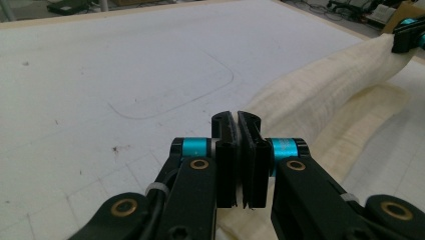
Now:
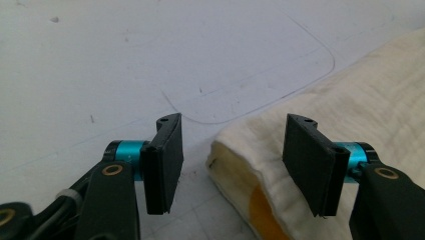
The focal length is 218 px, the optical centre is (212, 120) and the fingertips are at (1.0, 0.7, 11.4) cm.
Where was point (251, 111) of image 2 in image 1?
[170, 109]
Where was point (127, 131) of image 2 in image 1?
[83, 127]
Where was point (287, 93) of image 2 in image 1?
[196, 97]
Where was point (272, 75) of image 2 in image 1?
[187, 87]
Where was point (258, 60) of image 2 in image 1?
[178, 79]
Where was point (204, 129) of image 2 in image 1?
[137, 122]
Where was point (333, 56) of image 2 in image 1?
[232, 73]
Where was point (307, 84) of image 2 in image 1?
[211, 91]
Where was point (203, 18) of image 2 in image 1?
[140, 56]
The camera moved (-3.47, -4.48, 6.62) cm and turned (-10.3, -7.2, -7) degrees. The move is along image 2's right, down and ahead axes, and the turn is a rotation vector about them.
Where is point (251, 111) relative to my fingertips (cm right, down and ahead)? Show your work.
Same point in image 1: (170, 109)
Lens distortion: small
With the camera's turn undone = (170, 109) rotated by (10.3, 7.2, 7) degrees = (201, 66)
Disparity in x = 201 - 251 = -50 px
Pixels from centre = 201 - 212 = -11 px
Depth = (focal length × move right - pixels from centre × move ahead) / disparity = (218 × (-3.47) - (-11) × 6.62) / (-50) = (-756.46 - (-72.82)) / (-50) = -683.64 / (-50) = 13.7 cm
Right of the camera = (x - centre x) × depth / focal length = (251 - 212) × 13.7 / 218 = 2.5 cm
Down from the camera = (y - centre y) × depth / focal length = (111 - 120) × 13.7 / 218 = -0.6 cm
From the fingertips = (right, down, depth) - fingertips = (2.5, -0.6, 13.7) - (1.0, 0.7, 11.4) = (1.5, -1.3, 2.3) cm
Between the fingers? no
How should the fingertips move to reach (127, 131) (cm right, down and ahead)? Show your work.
Same point in image 1: (83, 127)
Lens distortion: small
With the camera's turn undone = (83, 127) rotated by (10.3, 7.2, 7) degrees = (118, 75)
Disparity in y = 75 - 131 = -56 px
Pixels from centre = 75 - 120 = -45 px
Depth = (focal length × move down - pixels from centre × move ahead) / disparity = (218 × (-4.48) - (-45) × 6.62) / (-56) = (-976.64 - (-297.9)) / (-56) = -678.74 / (-56) = 12.1 cm
Right of the camera = (x - centre x) × depth / focal length = (127 - 212) × 12.1 / 218 = -4.7 cm
Down from the camera = (y - centre y) × depth / focal length = (131 - 120) × 12.1 / 218 = 0.6 cm
From the fingertips = (right, down, depth) - fingertips = (-4.7, 0.6, 12.1) - (1.0, 0.7, 11.4) = (-5.7, -0.1, 0.7) cm
Between the fingers? no
